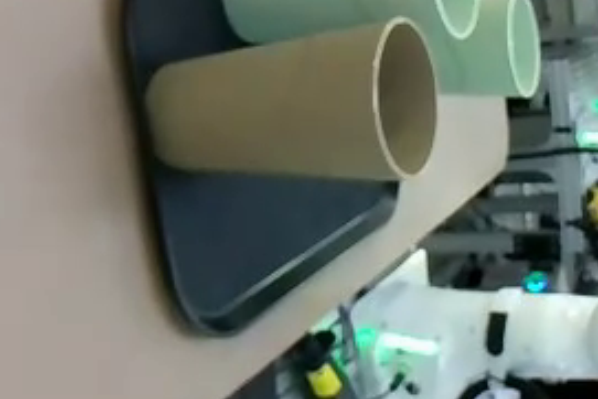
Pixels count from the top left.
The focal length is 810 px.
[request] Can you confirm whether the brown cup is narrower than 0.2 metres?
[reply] yes
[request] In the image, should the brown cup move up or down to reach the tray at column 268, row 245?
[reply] down
